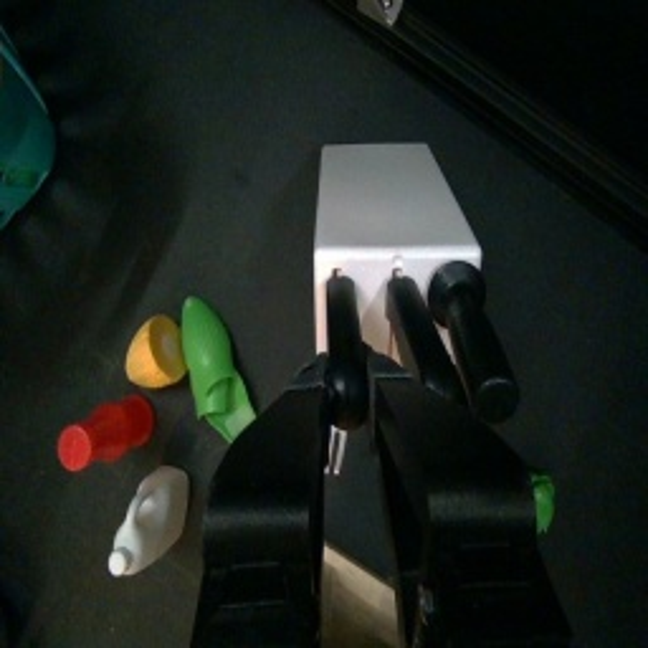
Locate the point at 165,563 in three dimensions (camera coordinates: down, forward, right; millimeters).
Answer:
(134, 298, -119)

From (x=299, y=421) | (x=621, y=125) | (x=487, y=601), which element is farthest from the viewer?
(x=621, y=125)

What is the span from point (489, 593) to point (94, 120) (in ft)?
1.153

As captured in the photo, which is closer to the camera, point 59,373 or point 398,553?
point 398,553

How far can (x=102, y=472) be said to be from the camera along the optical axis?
0.302 meters

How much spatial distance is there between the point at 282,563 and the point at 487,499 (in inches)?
1.50

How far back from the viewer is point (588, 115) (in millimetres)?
268

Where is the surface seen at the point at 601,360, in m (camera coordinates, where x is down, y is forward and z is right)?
(0.018, 0.277, 0.195)

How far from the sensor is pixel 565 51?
0.835 feet

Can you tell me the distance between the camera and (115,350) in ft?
0.990

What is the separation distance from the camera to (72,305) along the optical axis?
303mm

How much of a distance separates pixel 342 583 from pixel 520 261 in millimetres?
218

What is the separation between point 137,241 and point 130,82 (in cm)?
9.4

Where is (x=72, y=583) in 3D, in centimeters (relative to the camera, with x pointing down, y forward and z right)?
(14.9, 30.4, -19.5)

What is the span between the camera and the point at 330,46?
295 mm

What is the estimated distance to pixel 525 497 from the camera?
7.2 cm

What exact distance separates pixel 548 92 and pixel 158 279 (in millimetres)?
298

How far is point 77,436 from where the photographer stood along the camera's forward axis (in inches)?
9.23

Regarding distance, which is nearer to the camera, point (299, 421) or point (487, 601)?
point (487, 601)

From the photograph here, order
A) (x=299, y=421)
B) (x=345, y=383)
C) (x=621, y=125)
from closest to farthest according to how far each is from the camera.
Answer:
(x=299, y=421) → (x=345, y=383) → (x=621, y=125)

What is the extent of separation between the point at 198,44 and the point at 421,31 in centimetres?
16.7

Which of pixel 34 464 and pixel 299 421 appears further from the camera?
pixel 34 464

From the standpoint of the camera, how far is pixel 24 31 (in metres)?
0.315
